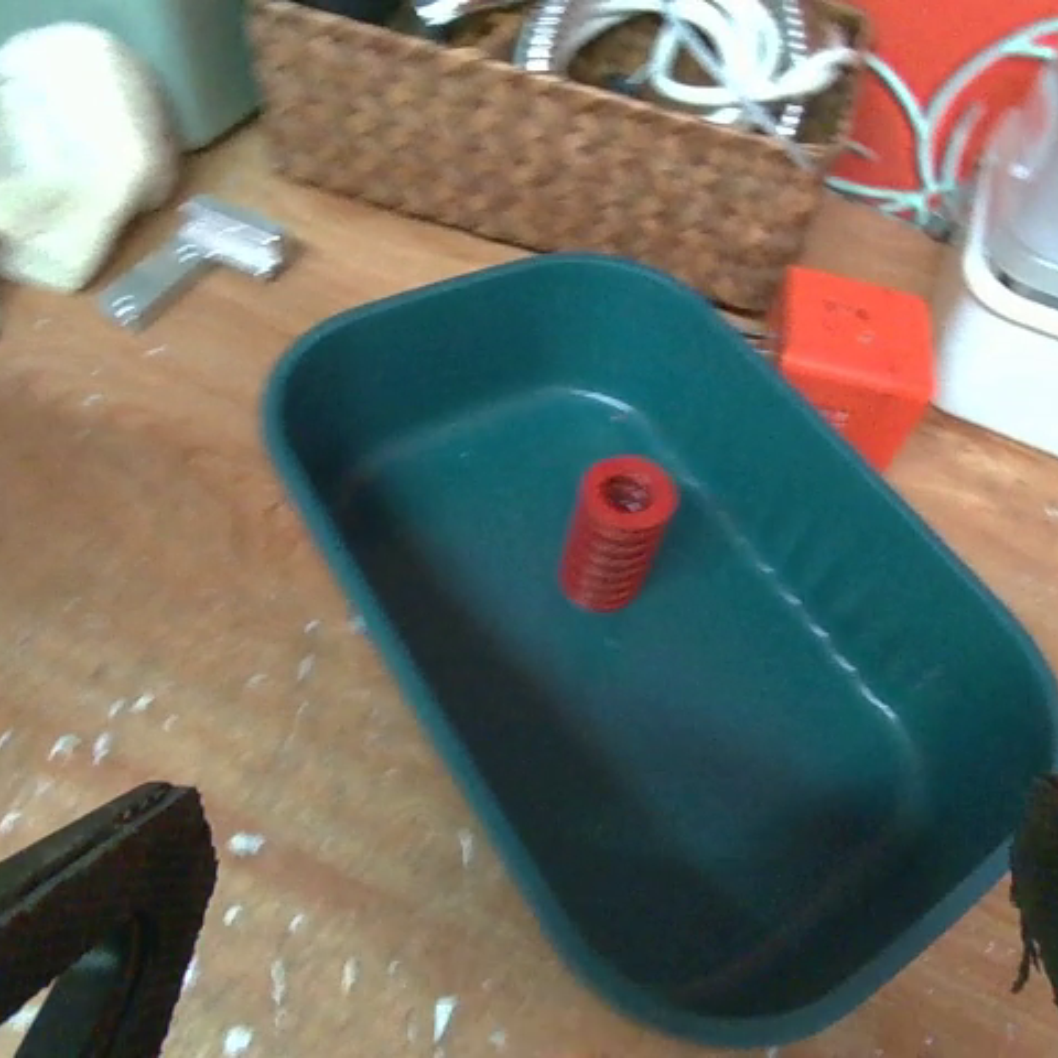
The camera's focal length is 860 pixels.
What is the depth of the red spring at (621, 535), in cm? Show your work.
Actual size ≈ 2.8 cm
Edges: (574, 515), (655, 550)
Apparent size = √((655 - 574)² + (550 - 515)²) = 88 px
Distance from the camera = focal length × actual size / apparent size = 860 × 2.8 / 88 = 27.4 cm
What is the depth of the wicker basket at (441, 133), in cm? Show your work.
Actual size ≈ 25.0 cm
Edges: (266, 111), (817, 196)
Apparent size = √((817 - 266)² + (196 - 111)²) = 558 px
Distance from the camera = focal length × actual size / apparent size = 860 × 25.0 / 558 = 38.5 cm
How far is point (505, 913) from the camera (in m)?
0.244
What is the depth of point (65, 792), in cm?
24.2
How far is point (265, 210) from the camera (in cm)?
40.3
